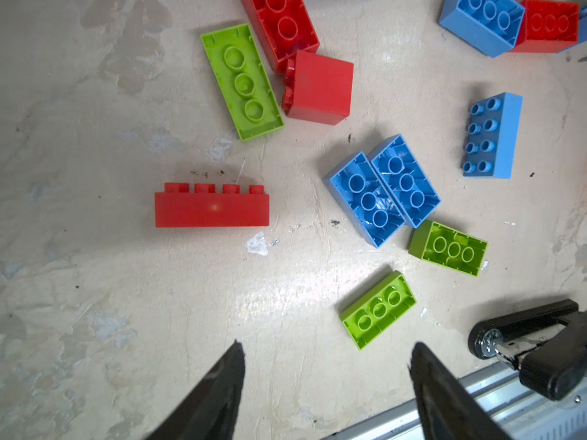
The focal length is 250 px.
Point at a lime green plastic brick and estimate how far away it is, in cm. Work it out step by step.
Location: (229, 46)
Edges: (221, 89), (265, 72)
Span in the image = √((265 − 221)² + (89 − 72)²) = 47 px
Physical span ≈ 3.1 cm
Distance = focal length × physical span / span in the image = 250 × 3.1 / 47 = 16.5 cm
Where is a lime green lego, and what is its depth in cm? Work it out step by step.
Location: (440, 245)
Edges: (442, 265), (453, 229)
Span in the image = √((453 − 442)² + (265 − 229)²) = 38 px
Physical span ≈ 3.1 cm
Distance = focal length × physical span / span in the image = 250 × 3.1 / 38 = 20.4 cm
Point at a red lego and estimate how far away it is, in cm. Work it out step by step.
Location: (205, 208)
Edges: (212, 184), (212, 226)
Span in the image = 226 − 184 = 42 px
Physical span ≈ 2.5 cm
Distance = focal length × physical span / span in the image = 250 × 2.5 / 42 = 14.9 cm
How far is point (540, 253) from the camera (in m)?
0.274
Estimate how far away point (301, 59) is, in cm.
15.4
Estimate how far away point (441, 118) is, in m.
0.221
